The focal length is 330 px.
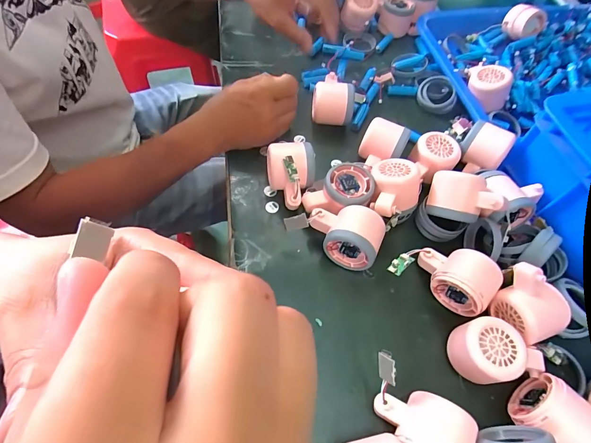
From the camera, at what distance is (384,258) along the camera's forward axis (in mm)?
401

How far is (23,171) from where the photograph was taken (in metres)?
0.391

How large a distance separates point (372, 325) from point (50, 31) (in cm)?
52.5

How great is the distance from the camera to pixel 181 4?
2.873 ft

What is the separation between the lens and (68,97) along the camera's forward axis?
1.494 ft

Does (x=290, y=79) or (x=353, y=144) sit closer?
(x=290, y=79)

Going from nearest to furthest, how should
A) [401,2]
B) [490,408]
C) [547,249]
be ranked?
[490,408] < [547,249] < [401,2]

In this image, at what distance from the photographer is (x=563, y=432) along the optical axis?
281 millimetres

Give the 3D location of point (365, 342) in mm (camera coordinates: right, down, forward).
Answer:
(75, 129, 357)

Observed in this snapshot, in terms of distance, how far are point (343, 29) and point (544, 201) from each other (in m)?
0.444

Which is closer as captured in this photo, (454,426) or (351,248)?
(454,426)

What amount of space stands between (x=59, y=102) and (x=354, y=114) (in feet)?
1.361

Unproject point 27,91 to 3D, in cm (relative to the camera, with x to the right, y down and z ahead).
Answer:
(-31.8, -15.4, 39.8)

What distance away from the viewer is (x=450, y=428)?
10.78 inches

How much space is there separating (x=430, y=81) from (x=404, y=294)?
1.221 feet

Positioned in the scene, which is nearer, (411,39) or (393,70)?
(393,70)

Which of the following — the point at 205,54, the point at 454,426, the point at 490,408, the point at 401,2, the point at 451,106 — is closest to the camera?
the point at 454,426

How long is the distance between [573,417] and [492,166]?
11.15 inches

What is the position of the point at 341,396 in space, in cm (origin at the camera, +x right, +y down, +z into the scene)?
(4.6, 17.3, 33.1)

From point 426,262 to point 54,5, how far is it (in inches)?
22.01

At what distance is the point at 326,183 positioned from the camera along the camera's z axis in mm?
396

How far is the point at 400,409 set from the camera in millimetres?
301

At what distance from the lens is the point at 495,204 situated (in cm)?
35.6
